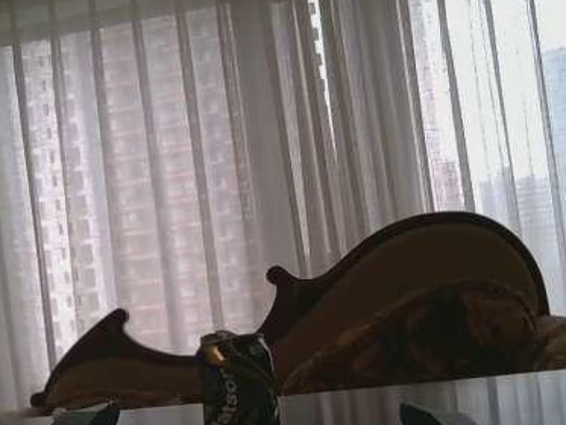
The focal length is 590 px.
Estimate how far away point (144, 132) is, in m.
2.563
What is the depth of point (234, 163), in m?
2.510
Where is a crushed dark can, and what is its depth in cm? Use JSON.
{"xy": [237, 380], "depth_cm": 43.2}
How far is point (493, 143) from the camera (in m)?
2.376
